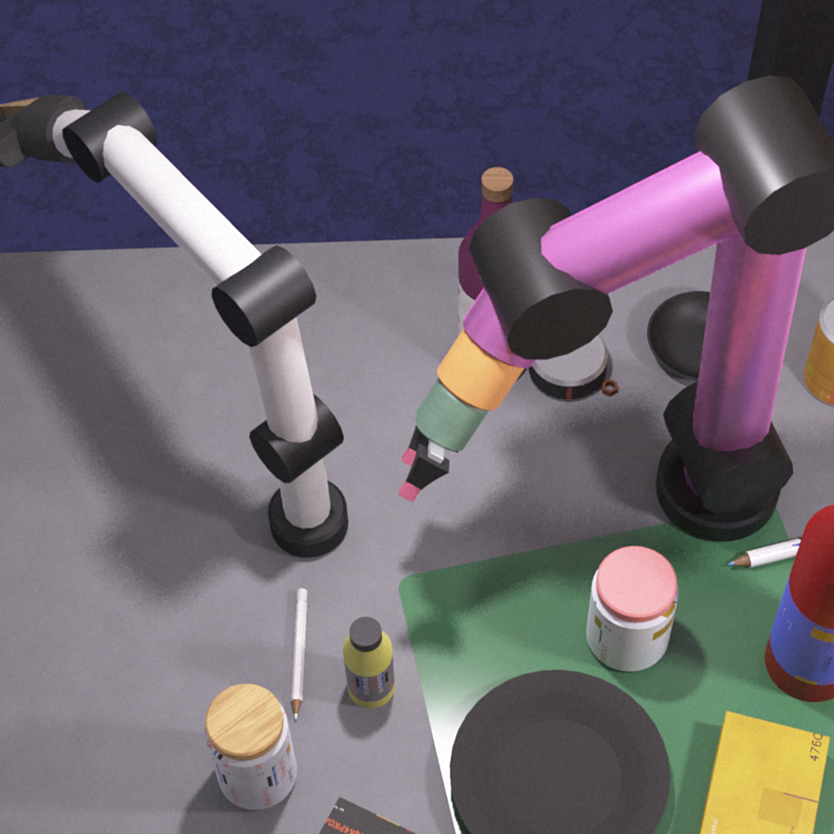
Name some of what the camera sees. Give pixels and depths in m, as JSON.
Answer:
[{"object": "plate", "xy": [559, 759], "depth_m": 1.685}, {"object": "nut", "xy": [610, 384], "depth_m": 1.920}]

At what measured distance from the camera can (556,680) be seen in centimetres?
171.5

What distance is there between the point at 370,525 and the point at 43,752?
397 millimetres

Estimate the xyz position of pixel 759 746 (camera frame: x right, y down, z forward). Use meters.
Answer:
(0.319, 0.308, 1.651)

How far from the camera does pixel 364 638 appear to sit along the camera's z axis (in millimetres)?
1630

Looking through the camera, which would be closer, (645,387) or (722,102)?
(722,102)

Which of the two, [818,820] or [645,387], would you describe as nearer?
[818,820]

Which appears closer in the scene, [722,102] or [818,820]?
[722,102]

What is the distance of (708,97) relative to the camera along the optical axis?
3.19 m

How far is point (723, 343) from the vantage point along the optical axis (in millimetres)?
1577

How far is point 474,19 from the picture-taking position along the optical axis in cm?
331.1

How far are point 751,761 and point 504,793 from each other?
0.761 feet

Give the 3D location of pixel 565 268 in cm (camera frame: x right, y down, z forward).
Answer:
(12.6, -12.5, 149.4)

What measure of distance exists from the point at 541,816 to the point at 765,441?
1.372 ft

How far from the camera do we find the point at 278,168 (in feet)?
10.24

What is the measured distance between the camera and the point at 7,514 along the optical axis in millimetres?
1852

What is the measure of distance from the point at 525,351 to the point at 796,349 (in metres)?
0.52

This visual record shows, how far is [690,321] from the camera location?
6.434 ft
